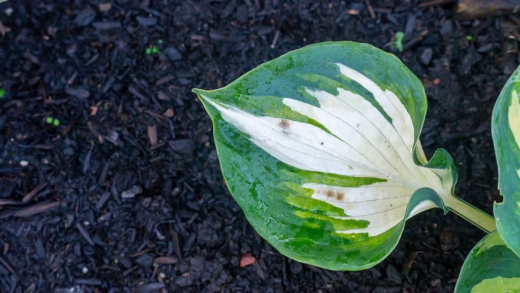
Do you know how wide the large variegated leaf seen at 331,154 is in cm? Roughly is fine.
12 cm.
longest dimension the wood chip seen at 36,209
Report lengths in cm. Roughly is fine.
3 cm.
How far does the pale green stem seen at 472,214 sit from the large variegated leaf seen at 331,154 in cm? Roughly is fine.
9 cm.
